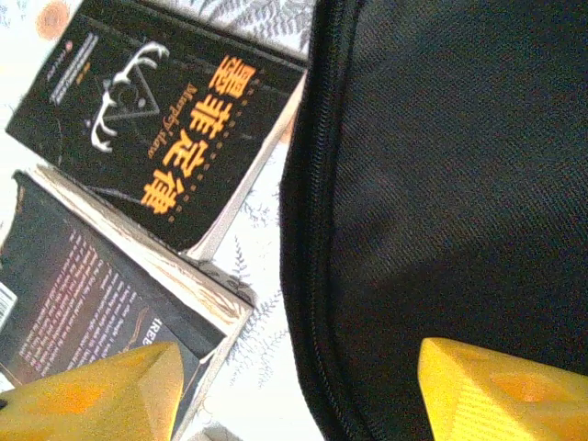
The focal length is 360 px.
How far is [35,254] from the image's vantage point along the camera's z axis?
0.26m

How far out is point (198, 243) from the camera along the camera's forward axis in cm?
21.9

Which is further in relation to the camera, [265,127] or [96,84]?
[96,84]

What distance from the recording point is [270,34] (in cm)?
25.7

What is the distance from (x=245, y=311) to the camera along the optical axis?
0.22 m

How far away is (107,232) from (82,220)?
0.94 inches

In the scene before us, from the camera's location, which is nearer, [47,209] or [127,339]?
[127,339]

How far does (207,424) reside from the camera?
223 mm

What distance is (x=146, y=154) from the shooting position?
9.70 inches

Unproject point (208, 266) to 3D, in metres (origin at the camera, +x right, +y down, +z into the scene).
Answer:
(-0.059, 0.031, 0.241)

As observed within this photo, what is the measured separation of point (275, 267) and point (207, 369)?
73 millimetres

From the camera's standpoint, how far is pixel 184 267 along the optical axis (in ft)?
0.74

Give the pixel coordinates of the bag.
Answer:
[450,185]

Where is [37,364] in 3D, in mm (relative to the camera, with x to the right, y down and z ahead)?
(-183, 102, 250)

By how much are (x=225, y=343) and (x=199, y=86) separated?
0.17 m

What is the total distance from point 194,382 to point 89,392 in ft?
0.52

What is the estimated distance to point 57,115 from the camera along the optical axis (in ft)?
0.90
